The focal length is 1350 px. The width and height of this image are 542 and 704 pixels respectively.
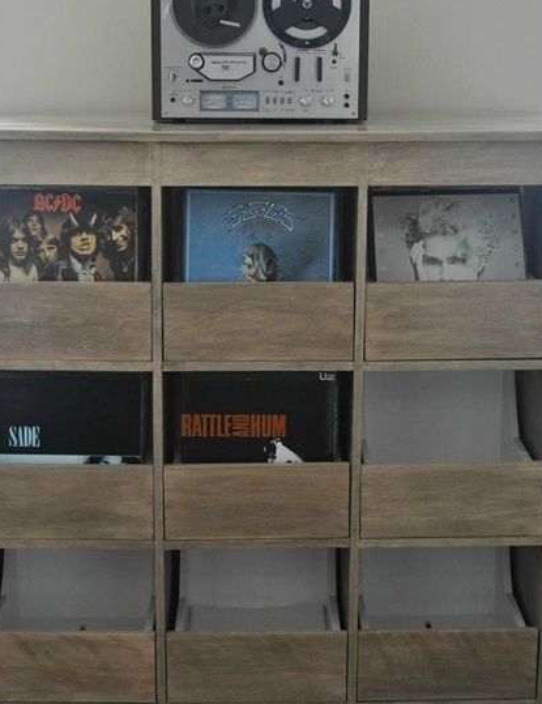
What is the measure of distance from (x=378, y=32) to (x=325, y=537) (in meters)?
0.98

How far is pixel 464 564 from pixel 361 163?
2.67 feet

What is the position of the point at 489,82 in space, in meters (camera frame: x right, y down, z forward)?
(0.43, -0.53, 2.63)

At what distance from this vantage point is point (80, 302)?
90.0 inches

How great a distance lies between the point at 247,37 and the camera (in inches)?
89.2

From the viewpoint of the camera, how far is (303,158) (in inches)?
88.3

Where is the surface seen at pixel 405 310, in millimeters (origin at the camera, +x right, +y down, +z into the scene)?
(231, -72, 2309)

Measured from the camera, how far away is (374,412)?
98.6 inches

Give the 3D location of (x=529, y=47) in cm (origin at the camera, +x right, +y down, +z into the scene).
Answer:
(50, -59, 262)

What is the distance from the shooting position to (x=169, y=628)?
8.03ft

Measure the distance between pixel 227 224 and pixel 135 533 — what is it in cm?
57

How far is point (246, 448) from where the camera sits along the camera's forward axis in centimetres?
238

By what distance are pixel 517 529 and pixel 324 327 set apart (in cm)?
51

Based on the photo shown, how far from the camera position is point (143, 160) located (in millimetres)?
2236

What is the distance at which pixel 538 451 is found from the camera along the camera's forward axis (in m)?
2.44

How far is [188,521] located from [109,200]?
577 millimetres

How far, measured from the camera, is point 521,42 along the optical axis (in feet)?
8.59

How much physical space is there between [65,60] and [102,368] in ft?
2.19
